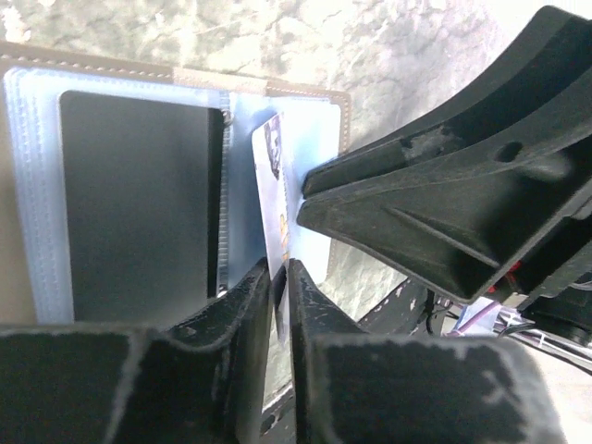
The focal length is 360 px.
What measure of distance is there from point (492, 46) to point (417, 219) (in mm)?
283

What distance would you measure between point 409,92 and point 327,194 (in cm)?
13.4

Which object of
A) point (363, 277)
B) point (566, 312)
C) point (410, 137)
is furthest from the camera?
point (566, 312)

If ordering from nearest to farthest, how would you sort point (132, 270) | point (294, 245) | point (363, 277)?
point (132, 270) < point (294, 245) < point (363, 277)

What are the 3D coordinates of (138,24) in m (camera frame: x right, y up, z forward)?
(-0.048, 0.061, 0.110)

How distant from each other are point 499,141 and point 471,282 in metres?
0.060

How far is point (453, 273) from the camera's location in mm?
154

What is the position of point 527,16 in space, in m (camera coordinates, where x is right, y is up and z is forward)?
(0.250, 0.224, 0.385)

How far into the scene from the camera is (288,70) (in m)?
0.158

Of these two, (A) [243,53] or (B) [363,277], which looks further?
(B) [363,277]

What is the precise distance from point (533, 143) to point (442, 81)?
186 mm

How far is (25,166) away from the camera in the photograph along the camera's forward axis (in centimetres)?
9.8

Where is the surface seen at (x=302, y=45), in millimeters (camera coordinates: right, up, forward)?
(3, 80, 161)

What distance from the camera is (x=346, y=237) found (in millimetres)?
155

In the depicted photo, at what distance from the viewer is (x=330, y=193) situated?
0.147 metres

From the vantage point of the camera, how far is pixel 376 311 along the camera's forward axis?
28.4cm

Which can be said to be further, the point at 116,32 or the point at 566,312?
the point at 566,312

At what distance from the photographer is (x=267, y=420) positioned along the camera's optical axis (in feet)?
0.695

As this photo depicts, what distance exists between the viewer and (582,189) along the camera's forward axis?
0.366 feet

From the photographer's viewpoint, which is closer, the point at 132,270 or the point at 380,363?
the point at 380,363

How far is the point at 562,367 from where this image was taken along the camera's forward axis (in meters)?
0.839

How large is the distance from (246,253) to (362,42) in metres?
0.126
